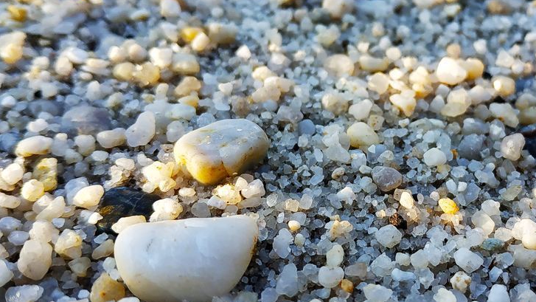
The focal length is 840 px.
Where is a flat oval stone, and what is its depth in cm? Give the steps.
Location: (184, 258)
Edges: (118, 268), (254, 247)
Span in pixels = √((254 − 118)² + (268 − 247)²) = 138 px
Real span ≈ 1.9 cm
Distance = focal length × real span ÷ span in pixels = 840 × 1.9 ÷ 138 = 11.6 cm
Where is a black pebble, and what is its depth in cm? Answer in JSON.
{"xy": [124, 206], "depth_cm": 12.6}
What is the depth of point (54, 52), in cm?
15.3
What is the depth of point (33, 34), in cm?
15.5
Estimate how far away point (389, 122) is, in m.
0.15
